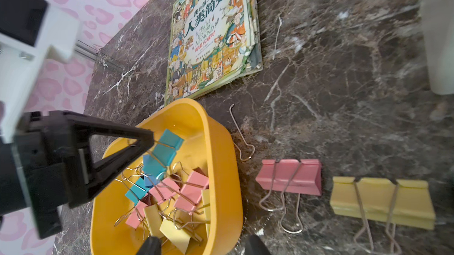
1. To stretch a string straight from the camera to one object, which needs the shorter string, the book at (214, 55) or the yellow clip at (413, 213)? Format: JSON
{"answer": "the yellow clip"}
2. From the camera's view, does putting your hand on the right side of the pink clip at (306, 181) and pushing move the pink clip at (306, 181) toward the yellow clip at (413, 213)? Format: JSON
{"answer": "no"}
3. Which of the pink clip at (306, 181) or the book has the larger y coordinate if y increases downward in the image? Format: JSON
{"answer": "the pink clip"}
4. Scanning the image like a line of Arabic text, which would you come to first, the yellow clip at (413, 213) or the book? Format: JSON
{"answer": "the yellow clip"}
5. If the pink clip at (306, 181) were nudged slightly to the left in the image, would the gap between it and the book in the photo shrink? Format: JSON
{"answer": "yes"}
